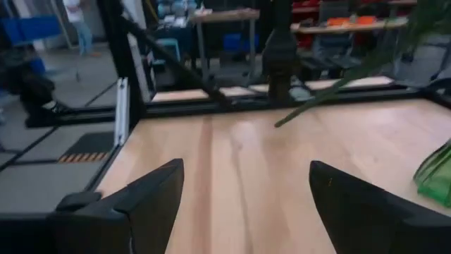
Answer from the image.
TCP correction for the green vase located at x=437, y=176 (centimeters; count right and down as positive): [+27, +11]
the green vase located at x=437, y=176 observed depth (centimeters): 30
